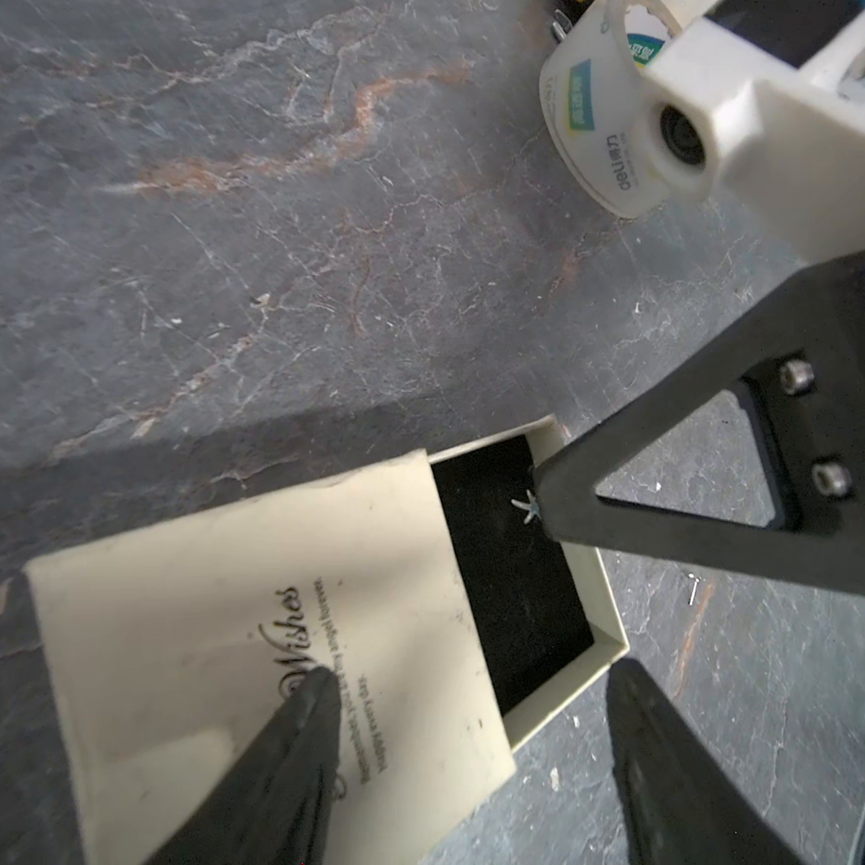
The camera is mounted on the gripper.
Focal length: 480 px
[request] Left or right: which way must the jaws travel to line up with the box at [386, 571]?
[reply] Compared with the jaws, the box at [386, 571] is off to the left.
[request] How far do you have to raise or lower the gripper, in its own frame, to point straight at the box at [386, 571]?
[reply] The vertical component of the box at [386, 571]'s offset from the gripper axis, in the wrist image, is 8 mm up.
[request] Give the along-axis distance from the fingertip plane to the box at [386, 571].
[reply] To be level with the box at [386, 571], the gripper must still advance 23 mm.
